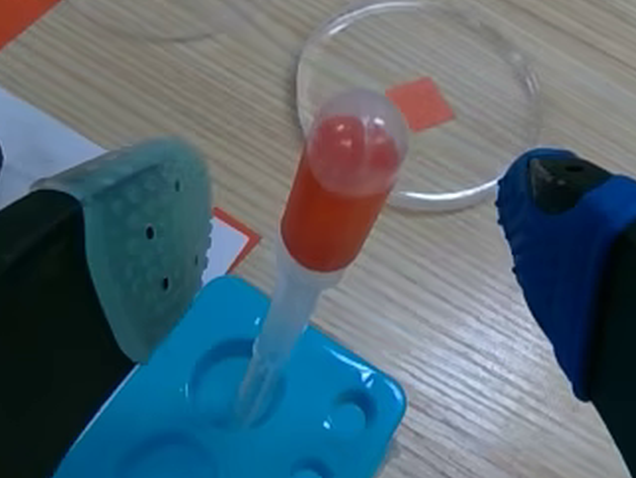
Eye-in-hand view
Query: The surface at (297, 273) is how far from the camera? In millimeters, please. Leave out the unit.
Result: 111
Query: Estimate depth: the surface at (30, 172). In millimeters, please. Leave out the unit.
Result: 261
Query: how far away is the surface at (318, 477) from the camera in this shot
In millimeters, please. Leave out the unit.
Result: 161
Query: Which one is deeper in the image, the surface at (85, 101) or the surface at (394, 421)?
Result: surface at (85, 101)
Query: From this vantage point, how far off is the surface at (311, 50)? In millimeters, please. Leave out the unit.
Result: 289
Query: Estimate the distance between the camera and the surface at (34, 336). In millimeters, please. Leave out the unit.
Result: 107
